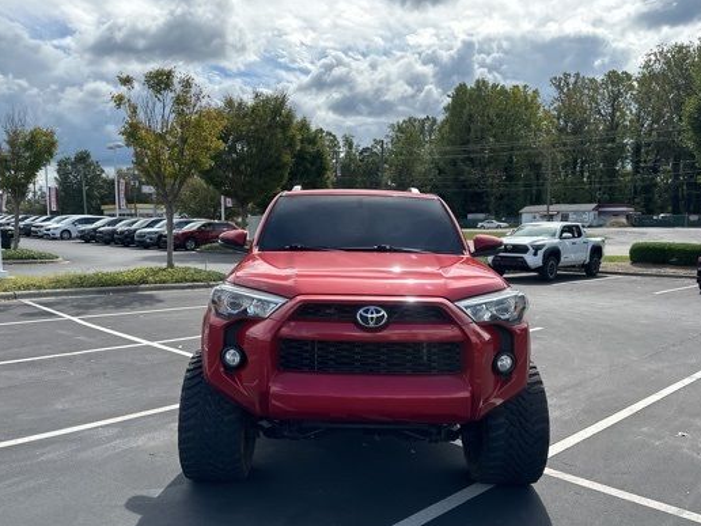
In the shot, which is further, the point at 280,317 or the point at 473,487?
the point at 473,487

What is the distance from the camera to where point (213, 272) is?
57.7 feet

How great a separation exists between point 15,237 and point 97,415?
22291 millimetres

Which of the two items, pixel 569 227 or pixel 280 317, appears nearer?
pixel 280 317

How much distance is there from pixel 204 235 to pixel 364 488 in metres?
29.6

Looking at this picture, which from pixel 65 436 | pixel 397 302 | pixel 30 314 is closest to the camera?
pixel 397 302

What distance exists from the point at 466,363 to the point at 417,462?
1.39m

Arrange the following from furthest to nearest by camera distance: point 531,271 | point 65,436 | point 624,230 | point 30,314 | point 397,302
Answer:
1. point 624,230
2. point 531,271
3. point 30,314
4. point 65,436
5. point 397,302

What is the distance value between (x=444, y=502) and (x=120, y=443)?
8.01 feet

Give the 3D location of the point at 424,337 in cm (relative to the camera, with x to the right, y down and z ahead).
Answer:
(39, 39, 356)

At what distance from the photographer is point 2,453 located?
4696mm

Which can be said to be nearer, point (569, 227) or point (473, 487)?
point (473, 487)

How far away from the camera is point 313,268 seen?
4.05m

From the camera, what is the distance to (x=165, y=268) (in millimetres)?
17871

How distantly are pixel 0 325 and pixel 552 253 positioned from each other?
14.1m

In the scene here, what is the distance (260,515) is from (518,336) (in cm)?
177

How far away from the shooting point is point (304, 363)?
3.62 m

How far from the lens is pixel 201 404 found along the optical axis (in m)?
3.92

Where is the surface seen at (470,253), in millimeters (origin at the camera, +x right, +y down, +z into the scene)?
(919, -72, 5172)

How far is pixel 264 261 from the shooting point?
440 cm

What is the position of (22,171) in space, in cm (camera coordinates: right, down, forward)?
(-1068, -296, 2187)

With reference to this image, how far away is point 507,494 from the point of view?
4.15 m

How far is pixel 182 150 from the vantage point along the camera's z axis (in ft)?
57.3
